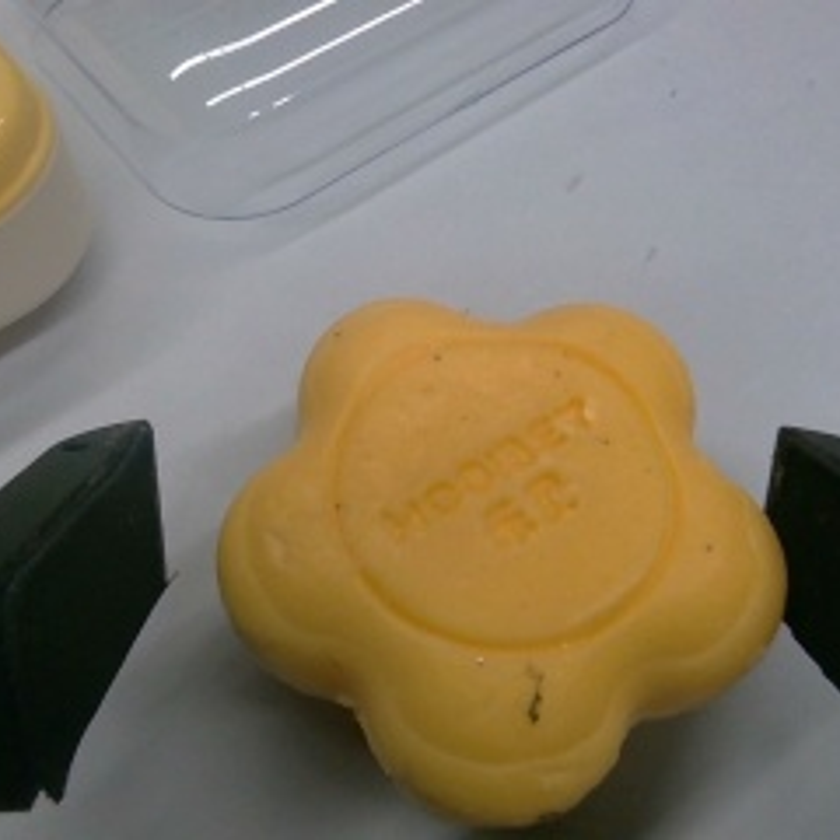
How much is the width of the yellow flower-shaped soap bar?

I'd estimate 5.9 centimeters.

